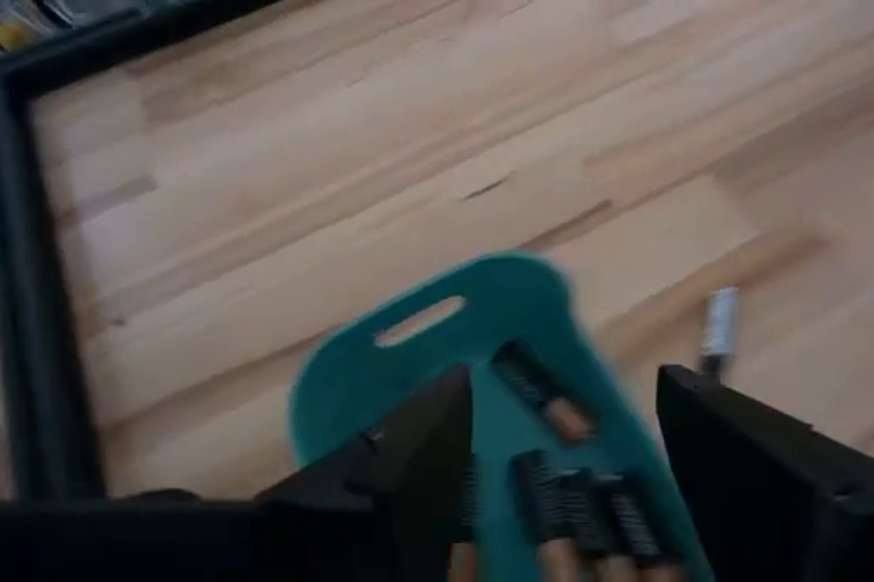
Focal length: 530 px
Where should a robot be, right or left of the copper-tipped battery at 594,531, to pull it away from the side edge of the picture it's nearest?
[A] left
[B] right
A
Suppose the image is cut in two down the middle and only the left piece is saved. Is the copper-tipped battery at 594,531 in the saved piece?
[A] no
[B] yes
A
